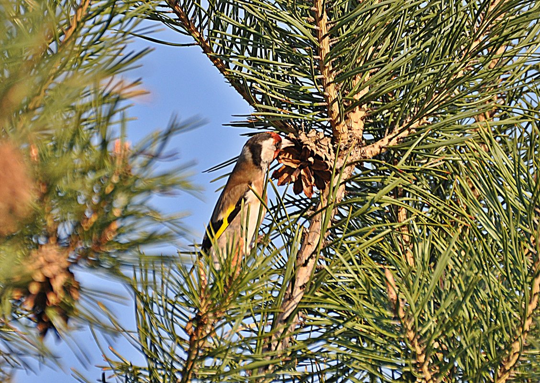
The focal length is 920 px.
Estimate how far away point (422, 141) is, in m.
0.76
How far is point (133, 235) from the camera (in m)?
0.59
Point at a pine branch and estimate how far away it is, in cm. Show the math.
Pixel: (409, 331)
Edge pixels: (384, 267), (430, 382)
Apparent size = √((430 − 384)² + (382 − 267)²) = 124 px
Physical size ≈ 8.5 cm
Distance from the camera = focal length × physical size ÷ apparent size = 920 × 8.5 ÷ 124 = 63.1 cm
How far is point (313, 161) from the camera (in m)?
0.76
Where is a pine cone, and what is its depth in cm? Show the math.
Pixel: (49, 287)
Edge pixels: (44, 335), (51, 244)
Apparent size = √((51 − 44)² + (335 − 244)²) = 91 px
Physical size ≈ 5.8 cm
Distance from the camera = focal length × physical size ÷ apparent size = 920 × 5.8 ÷ 91 = 58.6 cm
